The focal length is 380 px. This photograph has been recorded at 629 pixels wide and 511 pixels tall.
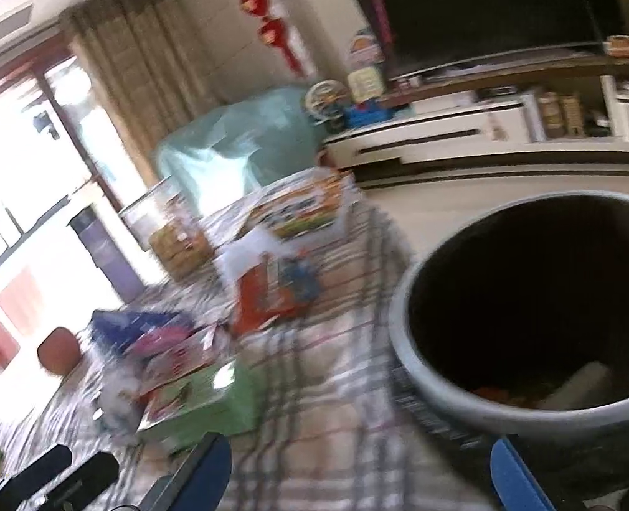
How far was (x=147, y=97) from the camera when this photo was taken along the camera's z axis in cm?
243.8

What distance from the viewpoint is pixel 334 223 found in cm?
40.3

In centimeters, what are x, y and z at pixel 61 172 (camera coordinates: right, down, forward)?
(-249.5, -94.6, 315.4)

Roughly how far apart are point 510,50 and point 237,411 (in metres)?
1.759

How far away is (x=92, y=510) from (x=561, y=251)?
17.45 inches

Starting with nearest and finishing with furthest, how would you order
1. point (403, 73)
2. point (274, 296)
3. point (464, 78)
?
point (274, 296) → point (464, 78) → point (403, 73)

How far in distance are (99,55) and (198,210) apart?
142.7cm

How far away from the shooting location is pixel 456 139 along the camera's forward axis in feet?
5.350

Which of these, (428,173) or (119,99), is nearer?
(428,173)

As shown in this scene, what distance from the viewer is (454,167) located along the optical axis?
1.727 metres

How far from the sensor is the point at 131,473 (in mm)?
253

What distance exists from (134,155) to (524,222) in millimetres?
2654

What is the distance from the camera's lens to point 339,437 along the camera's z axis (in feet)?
0.622

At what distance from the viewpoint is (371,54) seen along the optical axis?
1.963 m

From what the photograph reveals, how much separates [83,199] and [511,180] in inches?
145.77

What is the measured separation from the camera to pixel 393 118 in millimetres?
1849

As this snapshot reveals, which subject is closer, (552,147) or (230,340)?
(230,340)

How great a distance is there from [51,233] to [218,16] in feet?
8.183

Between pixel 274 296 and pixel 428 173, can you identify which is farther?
pixel 428 173

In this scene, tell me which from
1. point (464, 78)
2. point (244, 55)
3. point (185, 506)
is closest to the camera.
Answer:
point (185, 506)

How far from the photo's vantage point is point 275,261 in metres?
0.313

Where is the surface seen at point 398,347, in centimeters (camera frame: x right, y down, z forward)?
(4.4, 4.9, 19.7)

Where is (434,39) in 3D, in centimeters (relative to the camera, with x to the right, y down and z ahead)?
(51.3, -104.8, 154.5)
